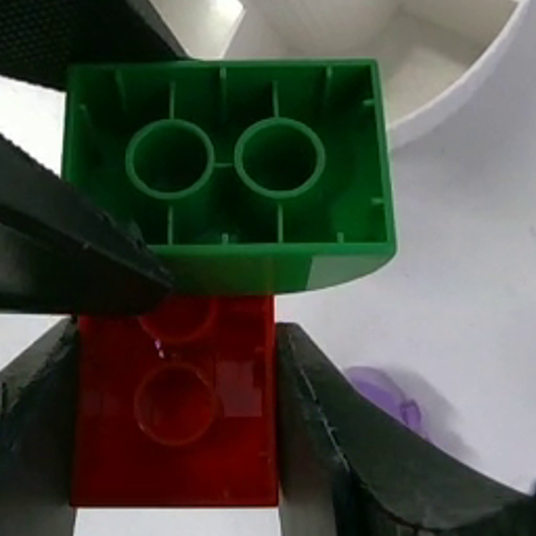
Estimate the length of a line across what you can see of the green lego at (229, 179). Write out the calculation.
Physical size ≈ 3.5 cm
Edge pixels: (229, 61), (229, 294)
Size in the image = 294 - 61 = 233 px
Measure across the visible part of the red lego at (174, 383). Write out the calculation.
Physical size ≈ 3.2 cm
Edge pixels: (174, 298), (174, 505)
Size in the image = 505 - 298 = 207 px
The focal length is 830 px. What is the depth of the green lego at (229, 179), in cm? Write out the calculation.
Depth = focal length × physical size / size in the image = 830 × 3.5 / 233 = 12.5 cm
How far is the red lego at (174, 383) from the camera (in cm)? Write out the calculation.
Depth = focal length × physical size / size in the image = 830 × 3.2 / 207 = 12.8 cm
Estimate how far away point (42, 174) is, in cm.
9.0
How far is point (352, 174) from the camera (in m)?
0.122
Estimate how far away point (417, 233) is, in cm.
33.1
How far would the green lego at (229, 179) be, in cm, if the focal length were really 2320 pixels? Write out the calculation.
Depth = focal length × physical size / size in the image = 2320 × 3.5 / 233 = 34.8 cm
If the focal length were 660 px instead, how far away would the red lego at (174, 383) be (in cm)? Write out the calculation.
Depth = focal length × physical size / size in the image = 660 × 3.2 / 207 = 10.2 cm
